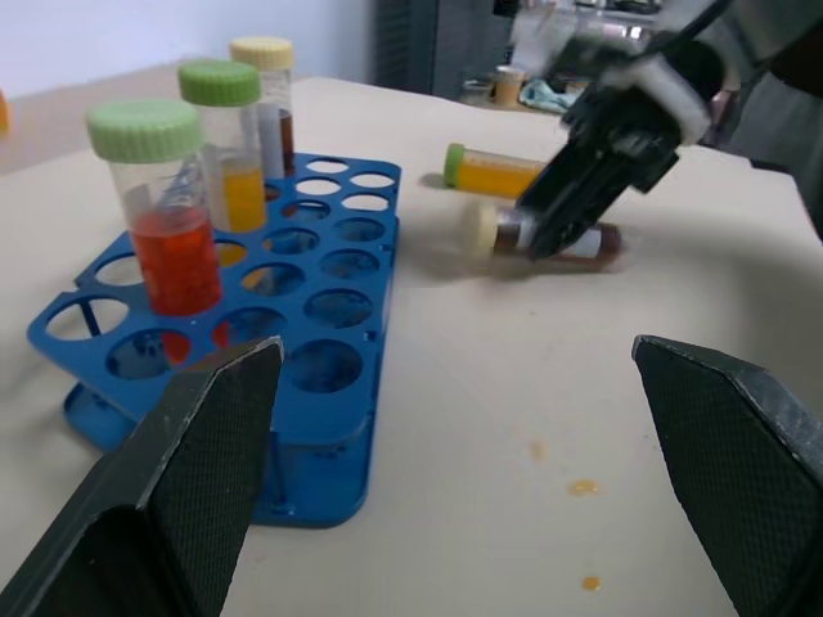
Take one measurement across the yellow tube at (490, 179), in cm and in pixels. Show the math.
Real span ≈ 3.3 cm
Opposite edges: (487, 194), (496, 155)
Span in the image = sqrt((496 - 487)^2 + (194 - 155)^2) = 40 px
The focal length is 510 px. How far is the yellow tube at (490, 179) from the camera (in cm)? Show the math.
Depth = focal length * real span / span in the image = 510 * 3.3 / 40 = 42.1 cm
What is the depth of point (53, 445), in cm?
19.4
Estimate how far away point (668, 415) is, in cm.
8.9
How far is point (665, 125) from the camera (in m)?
0.254
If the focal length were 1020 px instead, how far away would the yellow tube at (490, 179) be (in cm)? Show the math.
Depth = focal length * real span / span in the image = 1020 * 3.3 / 40 = 84.2 cm
